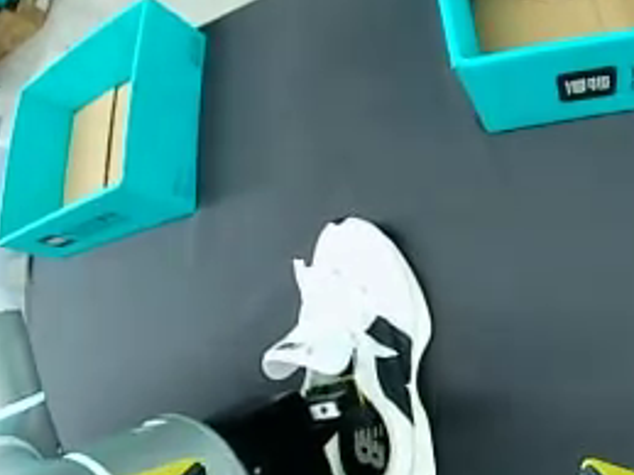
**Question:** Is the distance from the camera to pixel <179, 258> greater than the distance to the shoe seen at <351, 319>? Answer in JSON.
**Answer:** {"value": true}

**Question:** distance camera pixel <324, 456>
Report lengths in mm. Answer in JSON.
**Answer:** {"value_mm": 335}

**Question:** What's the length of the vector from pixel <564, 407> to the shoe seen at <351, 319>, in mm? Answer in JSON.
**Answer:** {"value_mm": 221}

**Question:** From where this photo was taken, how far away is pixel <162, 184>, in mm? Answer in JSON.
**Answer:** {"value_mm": 650}

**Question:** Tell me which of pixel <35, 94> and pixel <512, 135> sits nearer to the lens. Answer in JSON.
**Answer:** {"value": "pixel <512, 135>"}

